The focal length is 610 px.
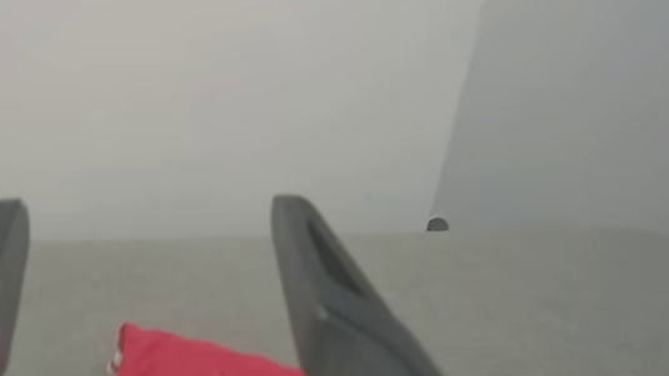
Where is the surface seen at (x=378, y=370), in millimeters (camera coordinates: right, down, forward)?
(4, 21, 78)

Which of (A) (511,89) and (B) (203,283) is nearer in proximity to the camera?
(B) (203,283)

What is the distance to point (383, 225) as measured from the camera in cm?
87.0

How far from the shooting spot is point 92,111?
0.636 metres

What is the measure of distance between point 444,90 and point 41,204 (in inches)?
20.05

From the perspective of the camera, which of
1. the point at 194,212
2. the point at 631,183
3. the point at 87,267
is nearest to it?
the point at 87,267

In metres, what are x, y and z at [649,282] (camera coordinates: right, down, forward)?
(0.248, 0.073, 0.592)

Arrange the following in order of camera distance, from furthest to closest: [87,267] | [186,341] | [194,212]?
[194,212] → [87,267] → [186,341]

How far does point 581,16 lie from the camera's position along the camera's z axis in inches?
34.27

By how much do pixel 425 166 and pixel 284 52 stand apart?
10.08 inches

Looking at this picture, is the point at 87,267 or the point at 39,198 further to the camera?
the point at 39,198

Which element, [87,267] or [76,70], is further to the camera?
[76,70]

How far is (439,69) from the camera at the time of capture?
801 mm

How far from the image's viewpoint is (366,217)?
0.854 m

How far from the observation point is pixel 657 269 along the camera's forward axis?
62.1cm

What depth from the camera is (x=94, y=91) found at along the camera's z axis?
0.626 m

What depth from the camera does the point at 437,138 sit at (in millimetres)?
845

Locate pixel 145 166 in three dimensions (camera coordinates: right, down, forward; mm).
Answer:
(-215, -22, 691)

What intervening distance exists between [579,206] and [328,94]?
1.495 ft

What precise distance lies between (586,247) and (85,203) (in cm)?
50.4

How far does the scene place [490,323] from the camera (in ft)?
1.550

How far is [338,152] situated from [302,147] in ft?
0.161

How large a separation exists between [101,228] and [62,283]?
0.304m
